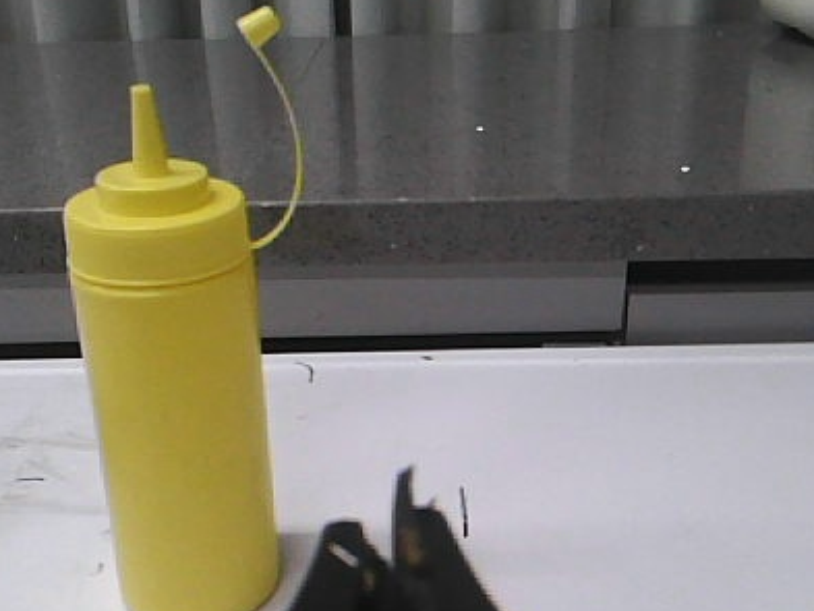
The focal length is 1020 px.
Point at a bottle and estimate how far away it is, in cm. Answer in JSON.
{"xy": [160, 262], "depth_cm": 32.6}
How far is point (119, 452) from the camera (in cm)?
35.8
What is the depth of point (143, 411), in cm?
34.7
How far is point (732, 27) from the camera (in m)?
1.086
